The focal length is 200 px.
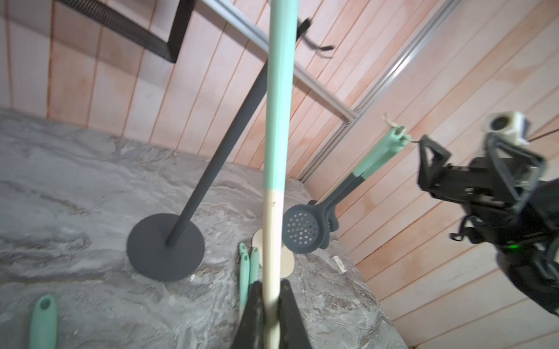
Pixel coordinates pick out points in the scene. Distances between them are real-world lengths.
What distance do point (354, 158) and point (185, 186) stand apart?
0.70 metres

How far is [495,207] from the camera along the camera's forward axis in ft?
0.82

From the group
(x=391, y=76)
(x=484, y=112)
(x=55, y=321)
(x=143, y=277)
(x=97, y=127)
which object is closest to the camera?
(x=55, y=321)

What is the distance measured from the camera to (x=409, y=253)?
0.69 metres

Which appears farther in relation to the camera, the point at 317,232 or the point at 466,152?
the point at 466,152

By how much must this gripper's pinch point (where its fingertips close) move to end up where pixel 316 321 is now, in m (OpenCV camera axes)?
(0.098, 0.266, 0.368)

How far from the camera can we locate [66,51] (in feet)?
1.26

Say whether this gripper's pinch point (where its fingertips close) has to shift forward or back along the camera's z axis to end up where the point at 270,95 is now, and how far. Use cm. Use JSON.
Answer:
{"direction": "back", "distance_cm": 3.7}

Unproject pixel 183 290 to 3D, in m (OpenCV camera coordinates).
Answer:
(-0.161, 0.186, 0.347)

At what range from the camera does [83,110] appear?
45.3cm

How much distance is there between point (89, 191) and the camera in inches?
14.46

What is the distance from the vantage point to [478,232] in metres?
0.32

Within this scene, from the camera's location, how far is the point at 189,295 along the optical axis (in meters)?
0.35

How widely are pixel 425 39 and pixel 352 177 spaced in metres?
0.71

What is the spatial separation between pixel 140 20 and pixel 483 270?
1.05m

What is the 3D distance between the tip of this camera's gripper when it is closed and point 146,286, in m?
0.33

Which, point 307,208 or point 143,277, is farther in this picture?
point 307,208

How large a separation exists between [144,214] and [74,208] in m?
0.10

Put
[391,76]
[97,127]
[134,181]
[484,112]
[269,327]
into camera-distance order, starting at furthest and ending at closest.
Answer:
[391,76] > [484,112] > [97,127] > [134,181] > [269,327]

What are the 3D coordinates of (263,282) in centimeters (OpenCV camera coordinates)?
(-0.5, 3.8, 7.8)

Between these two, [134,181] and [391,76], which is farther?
[391,76]

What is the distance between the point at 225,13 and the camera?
427mm

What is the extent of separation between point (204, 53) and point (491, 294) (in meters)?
0.99

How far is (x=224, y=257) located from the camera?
436mm

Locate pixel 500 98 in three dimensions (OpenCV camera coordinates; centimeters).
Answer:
(67.8, -22.7, 58.8)

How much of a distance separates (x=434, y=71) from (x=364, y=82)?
0.23 metres

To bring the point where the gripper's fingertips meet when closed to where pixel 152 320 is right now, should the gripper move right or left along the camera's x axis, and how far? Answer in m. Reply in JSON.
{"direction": "left", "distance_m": 0.185}
